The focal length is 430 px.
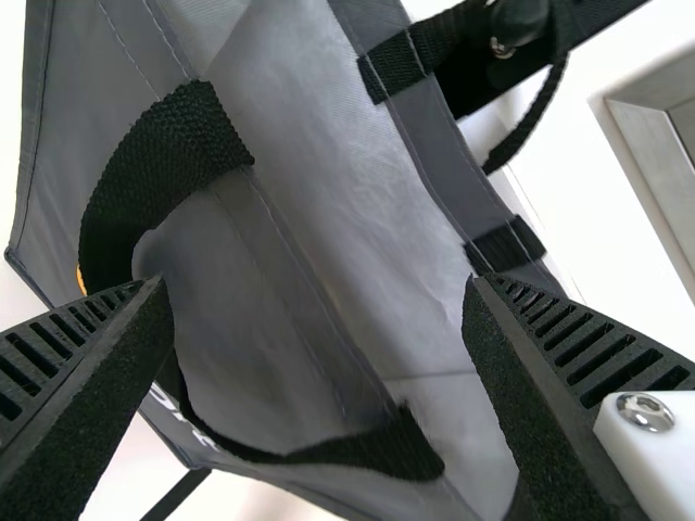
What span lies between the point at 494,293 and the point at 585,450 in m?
0.047

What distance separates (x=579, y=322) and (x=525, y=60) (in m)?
0.162

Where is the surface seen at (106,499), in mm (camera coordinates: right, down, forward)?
(-230, 229, 402)

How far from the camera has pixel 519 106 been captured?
226mm

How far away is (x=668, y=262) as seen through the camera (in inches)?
13.94

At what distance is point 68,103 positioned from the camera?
19.7 centimetres

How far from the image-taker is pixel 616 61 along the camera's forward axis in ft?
1.013

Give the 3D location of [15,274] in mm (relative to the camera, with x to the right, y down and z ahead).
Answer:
(-321, 14, 408)

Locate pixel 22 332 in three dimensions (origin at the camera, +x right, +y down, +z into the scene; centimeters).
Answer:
(-6.3, 1.4, 8.2)

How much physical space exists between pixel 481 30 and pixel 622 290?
298 mm

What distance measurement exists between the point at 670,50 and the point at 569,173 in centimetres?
10.6

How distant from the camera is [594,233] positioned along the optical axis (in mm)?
377

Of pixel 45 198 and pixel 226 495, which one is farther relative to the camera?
pixel 226 495

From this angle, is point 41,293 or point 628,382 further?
point 41,293

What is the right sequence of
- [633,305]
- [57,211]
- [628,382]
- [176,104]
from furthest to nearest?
[633,305] → [57,211] → [176,104] → [628,382]

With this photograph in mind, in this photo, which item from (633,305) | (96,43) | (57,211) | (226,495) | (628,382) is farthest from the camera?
(226,495)

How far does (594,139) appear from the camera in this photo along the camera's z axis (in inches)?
13.42

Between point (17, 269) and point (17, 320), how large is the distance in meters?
0.049

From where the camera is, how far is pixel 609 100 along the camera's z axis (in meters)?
0.321

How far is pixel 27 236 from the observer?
337 millimetres

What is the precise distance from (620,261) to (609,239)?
23mm

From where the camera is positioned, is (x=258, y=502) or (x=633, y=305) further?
(x=258, y=502)

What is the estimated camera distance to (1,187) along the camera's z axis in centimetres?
42.1
